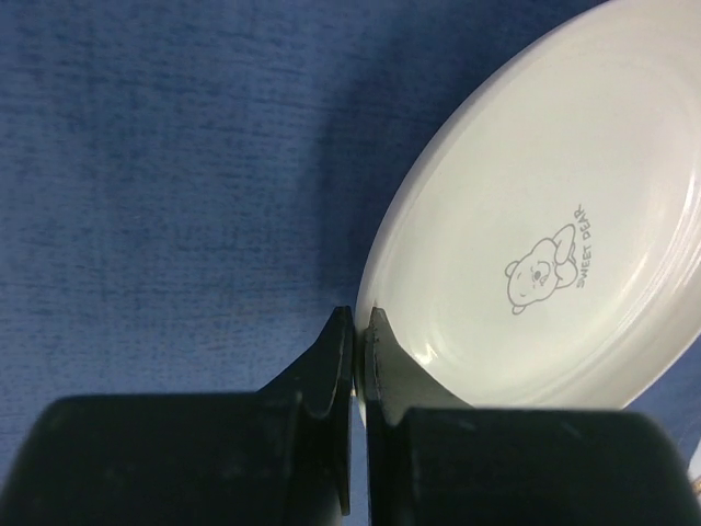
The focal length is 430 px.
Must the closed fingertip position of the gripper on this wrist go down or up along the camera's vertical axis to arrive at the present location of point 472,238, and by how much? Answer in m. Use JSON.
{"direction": "up", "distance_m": 0.028}

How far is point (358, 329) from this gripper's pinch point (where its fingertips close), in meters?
0.025

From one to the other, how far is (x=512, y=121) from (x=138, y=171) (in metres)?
0.111

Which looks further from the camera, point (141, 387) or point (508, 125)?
point (141, 387)

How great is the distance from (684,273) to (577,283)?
0.218 ft

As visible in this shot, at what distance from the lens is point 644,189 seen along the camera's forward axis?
17.3cm

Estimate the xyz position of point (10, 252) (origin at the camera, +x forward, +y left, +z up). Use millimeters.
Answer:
(120, 98, 3)

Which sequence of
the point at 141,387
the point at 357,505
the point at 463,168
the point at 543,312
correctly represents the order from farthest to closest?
the point at 543,312
the point at 141,387
the point at 463,168
the point at 357,505

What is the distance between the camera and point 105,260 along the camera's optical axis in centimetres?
12.9

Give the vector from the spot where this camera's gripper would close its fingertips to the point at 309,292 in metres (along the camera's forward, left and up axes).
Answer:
(0.006, 0.018, 0.009)

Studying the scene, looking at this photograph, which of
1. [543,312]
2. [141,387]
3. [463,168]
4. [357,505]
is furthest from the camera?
[543,312]

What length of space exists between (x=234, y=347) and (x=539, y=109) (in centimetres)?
13.2

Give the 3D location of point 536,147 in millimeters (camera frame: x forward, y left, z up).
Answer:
(141, -60, 38)

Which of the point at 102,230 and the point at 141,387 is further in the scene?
the point at 141,387

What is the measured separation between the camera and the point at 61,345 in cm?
13.9

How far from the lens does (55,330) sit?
0.136m

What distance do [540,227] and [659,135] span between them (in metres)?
0.057

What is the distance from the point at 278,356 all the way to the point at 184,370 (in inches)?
1.36

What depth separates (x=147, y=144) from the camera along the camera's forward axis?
0.116 metres

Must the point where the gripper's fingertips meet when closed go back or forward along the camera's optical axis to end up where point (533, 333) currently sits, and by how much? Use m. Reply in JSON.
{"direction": "forward", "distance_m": 0.044}

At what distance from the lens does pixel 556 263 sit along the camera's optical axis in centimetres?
17.5

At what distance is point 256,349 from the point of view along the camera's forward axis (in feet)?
0.529

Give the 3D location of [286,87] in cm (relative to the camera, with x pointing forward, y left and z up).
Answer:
(11.9, 1.9, 4.9)

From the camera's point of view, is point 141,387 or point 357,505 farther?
point 141,387

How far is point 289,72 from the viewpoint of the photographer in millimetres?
117

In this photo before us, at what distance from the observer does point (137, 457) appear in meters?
0.031

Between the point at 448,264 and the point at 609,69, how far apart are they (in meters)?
0.080
